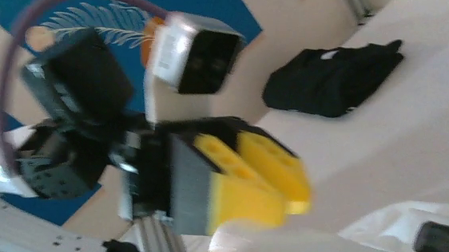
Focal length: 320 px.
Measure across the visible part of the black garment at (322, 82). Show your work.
Real size ≈ 24.8 cm
Edges: (264, 89), (387, 76)
Size in the image = √((387 − 264)² + (89 − 76)²) = 124 px
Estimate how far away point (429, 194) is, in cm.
36.6
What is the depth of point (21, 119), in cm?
64.9
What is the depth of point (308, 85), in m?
0.59
